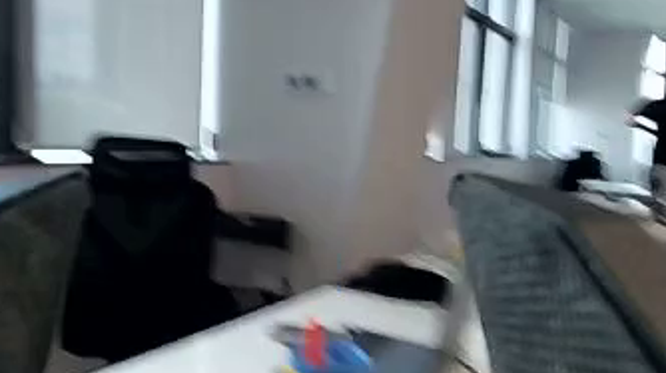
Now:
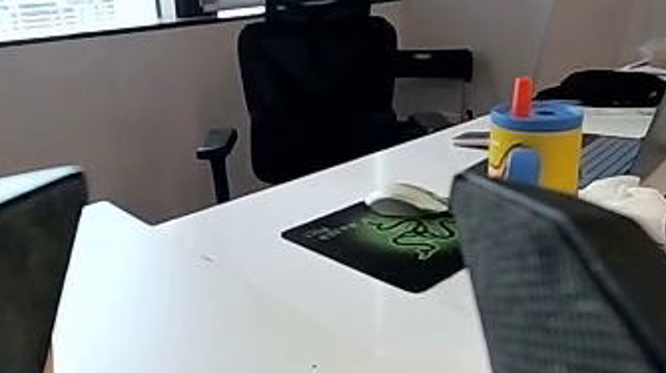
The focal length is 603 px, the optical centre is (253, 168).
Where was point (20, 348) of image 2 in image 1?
on the gripper
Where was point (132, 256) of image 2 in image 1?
out of view
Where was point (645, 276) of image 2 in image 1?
on the gripper
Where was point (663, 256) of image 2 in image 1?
on the gripper
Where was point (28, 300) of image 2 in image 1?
on the gripper
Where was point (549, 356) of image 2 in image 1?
on the gripper
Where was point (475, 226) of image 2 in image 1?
on the gripper
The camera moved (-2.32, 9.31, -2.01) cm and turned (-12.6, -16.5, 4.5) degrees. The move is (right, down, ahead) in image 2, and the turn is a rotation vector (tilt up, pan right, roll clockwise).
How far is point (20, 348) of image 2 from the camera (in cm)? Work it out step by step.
Same point in image 1: it moves with the camera, so can't triangulate
Depth: about 8.2 cm
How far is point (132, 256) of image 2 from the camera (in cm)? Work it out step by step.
Same point in image 1: out of view, so can't triangulate
Depth: about 82.2 cm
